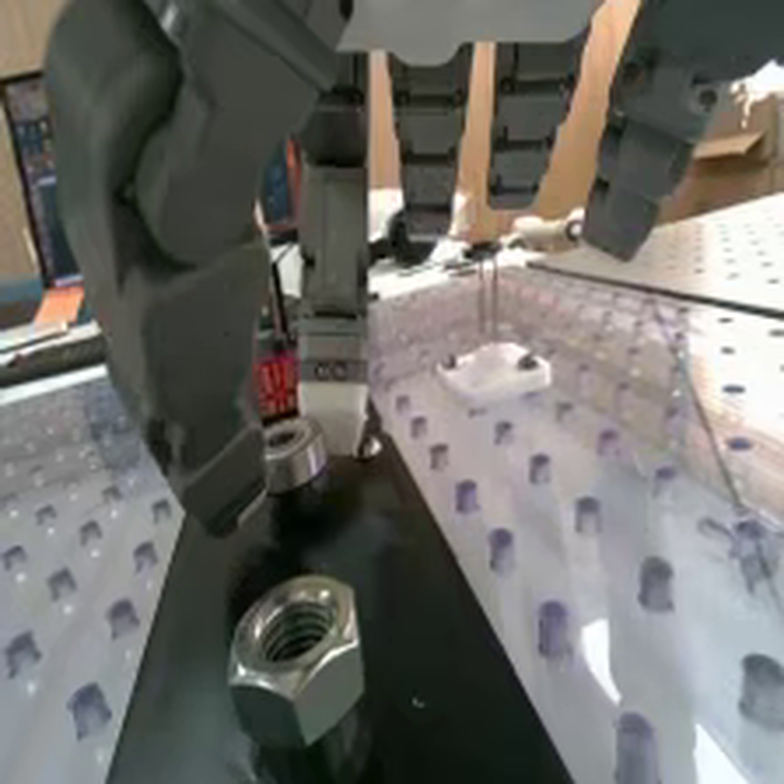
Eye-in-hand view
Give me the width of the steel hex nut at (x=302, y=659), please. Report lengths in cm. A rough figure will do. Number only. 2
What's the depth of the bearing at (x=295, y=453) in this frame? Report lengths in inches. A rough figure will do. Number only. 5
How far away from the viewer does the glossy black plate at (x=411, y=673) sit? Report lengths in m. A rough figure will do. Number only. 0.08
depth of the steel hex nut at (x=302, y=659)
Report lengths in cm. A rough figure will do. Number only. 7
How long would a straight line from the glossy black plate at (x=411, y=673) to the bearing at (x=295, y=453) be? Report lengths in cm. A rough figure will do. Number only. 6
